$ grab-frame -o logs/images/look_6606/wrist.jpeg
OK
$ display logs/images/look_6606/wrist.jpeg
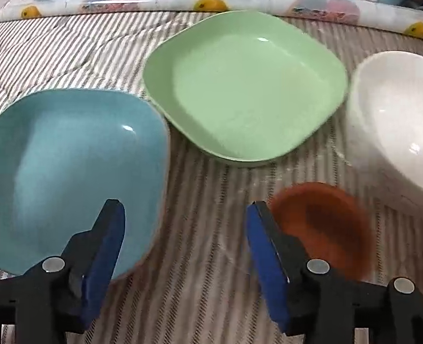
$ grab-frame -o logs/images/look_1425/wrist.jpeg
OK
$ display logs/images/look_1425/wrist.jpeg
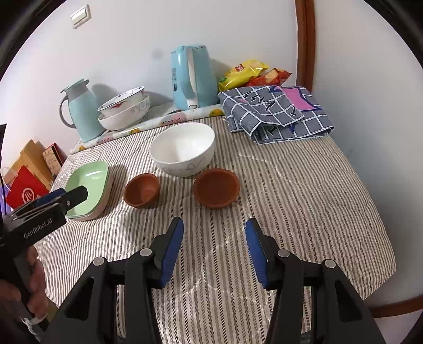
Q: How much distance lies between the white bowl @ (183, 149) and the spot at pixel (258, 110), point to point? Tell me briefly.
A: The distance separating the white bowl @ (183, 149) and the spot at pixel (258, 110) is roughly 7.8 inches.
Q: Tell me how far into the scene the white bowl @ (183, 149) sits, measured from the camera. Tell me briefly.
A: The distance between the lens and the white bowl @ (183, 149) is 13.0 inches.
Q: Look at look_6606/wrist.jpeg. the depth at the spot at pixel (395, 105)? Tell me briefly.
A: The camera is separated from the spot at pixel (395, 105) by 7.9 inches.
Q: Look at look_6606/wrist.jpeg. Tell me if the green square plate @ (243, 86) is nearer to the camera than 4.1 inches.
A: nope
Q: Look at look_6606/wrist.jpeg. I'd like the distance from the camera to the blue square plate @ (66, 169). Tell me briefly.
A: The distance from the camera to the blue square plate @ (66, 169) is 8.0 inches.
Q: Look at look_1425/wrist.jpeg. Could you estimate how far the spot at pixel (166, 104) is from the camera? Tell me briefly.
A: The spot at pixel (166, 104) has a depth from the camera of 21.6 inches.
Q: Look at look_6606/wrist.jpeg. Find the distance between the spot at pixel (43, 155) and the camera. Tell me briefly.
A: The spot at pixel (43, 155) lies at roughly 8.1 inches from the camera.
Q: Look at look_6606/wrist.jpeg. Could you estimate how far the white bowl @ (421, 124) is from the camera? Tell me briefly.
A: The distance between the lens and the white bowl @ (421, 124) is 7.8 inches.
